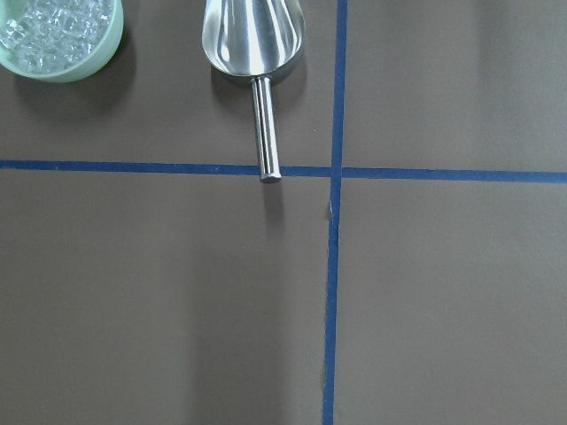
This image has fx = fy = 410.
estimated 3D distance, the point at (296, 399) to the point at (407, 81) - 324 millimetres
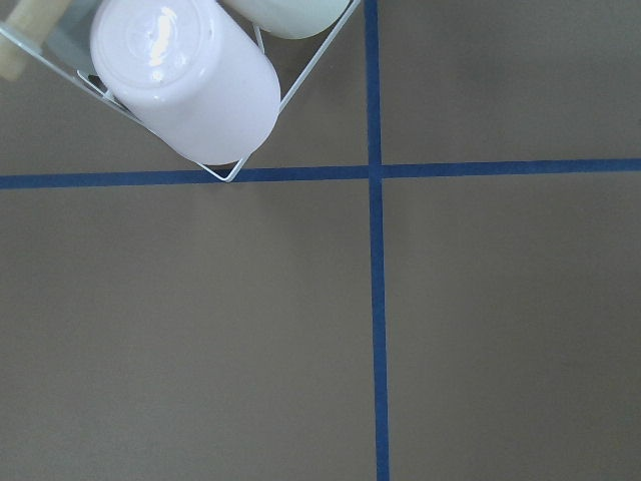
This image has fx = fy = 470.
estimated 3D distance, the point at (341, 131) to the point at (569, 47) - 185 millimetres
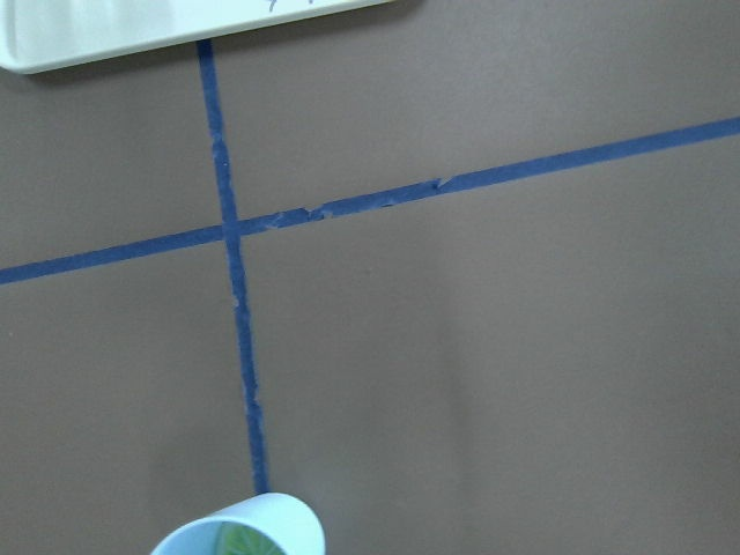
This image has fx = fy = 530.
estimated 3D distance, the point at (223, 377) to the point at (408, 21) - 250 millimetres
